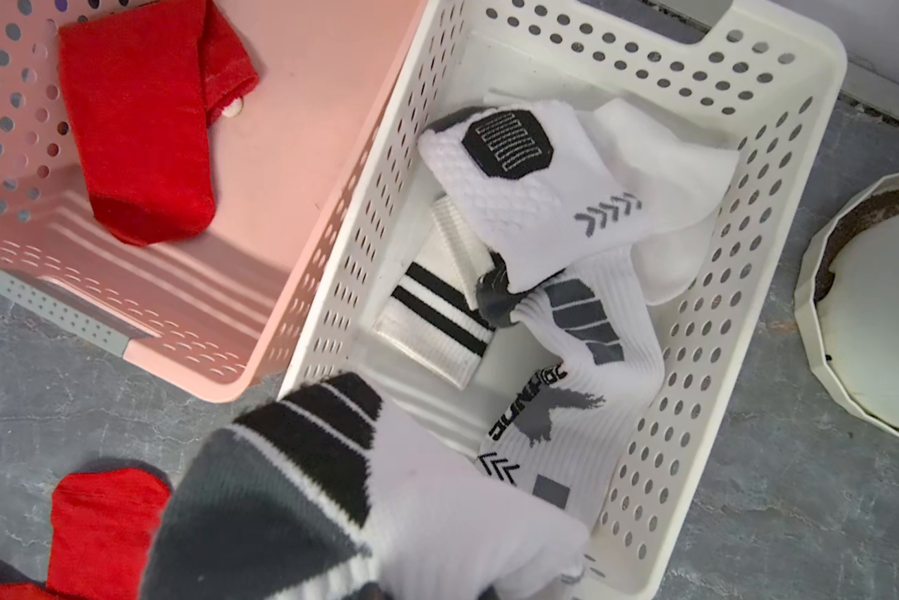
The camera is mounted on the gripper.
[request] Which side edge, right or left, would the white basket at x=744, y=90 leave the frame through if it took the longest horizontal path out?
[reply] Left
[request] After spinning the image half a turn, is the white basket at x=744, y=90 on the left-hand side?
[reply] Yes
